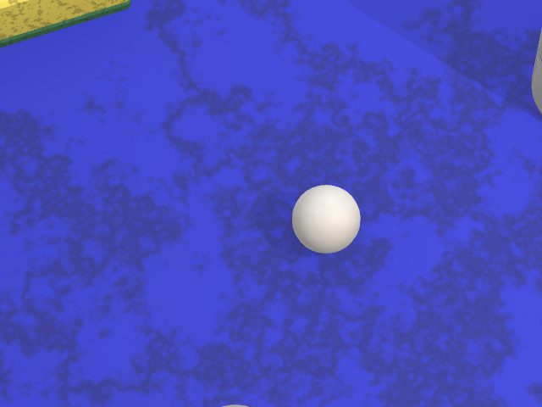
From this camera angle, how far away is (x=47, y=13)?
42.43 inches

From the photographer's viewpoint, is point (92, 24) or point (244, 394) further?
point (92, 24)

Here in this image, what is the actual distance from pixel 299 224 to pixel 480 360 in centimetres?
10.4

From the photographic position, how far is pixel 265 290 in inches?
40.66

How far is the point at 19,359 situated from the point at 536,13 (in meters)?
0.31

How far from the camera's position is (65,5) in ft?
3.54

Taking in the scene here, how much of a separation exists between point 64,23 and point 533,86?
0.23 metres

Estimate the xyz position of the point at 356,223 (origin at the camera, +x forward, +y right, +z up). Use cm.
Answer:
(102.3, 3.9, -0.9)

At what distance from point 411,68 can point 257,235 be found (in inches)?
4.60

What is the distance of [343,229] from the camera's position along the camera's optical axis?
3.340 feet

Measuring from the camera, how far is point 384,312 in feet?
3.37

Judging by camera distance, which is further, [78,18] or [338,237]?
[78,18]

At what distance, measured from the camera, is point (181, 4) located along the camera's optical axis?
1102 millimetres

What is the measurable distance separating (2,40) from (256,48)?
0.12 m

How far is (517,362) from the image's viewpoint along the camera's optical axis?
3.333 feet

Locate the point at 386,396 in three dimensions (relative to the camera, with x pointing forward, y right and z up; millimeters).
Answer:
(1009, 52, -87)

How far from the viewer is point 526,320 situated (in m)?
1.02

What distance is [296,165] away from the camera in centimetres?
106.2

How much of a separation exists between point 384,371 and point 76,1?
236 millimetres

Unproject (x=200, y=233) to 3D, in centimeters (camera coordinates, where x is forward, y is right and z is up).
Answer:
(104.6, -3.3, -1.4)

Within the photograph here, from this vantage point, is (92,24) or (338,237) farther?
(92,24)
